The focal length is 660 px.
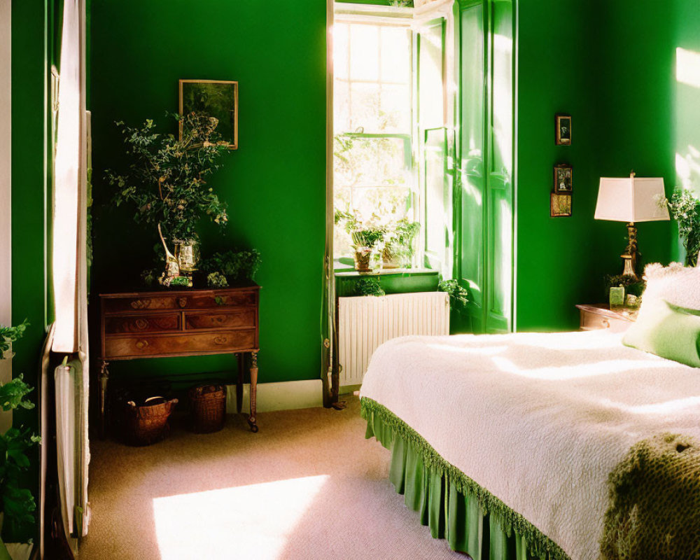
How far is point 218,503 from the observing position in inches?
125

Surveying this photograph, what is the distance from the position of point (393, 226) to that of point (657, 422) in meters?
3.27

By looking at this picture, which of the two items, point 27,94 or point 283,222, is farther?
point 283,222

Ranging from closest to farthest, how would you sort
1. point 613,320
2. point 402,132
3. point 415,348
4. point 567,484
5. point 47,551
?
point 567,484, point 47,551, point 415,348, point 613,320, point 402,132

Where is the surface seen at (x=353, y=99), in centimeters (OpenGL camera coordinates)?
(3, 142, -519)

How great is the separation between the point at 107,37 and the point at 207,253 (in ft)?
4.79

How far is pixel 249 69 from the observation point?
14.2 ft

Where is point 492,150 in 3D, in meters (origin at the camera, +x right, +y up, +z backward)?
(1.03, 0.93, -4.76)

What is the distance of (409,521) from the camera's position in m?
2.96

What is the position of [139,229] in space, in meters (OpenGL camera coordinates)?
(-1.34, 0.32, -4.21)

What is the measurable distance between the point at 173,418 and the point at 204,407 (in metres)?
0.37

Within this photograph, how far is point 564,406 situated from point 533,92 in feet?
9.40

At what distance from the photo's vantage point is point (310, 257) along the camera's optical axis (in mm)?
4555

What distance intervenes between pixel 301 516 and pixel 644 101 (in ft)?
11.3

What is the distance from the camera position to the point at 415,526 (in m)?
2.91

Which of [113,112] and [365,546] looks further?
[113,112]

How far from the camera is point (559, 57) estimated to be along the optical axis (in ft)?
15.1

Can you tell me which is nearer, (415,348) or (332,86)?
(415,348)

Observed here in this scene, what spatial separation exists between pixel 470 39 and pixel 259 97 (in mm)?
1663

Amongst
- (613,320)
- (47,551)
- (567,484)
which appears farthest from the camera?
(613,320)

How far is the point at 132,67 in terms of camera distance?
4.14 metres

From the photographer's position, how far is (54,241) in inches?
95.9

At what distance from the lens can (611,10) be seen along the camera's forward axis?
4.60m
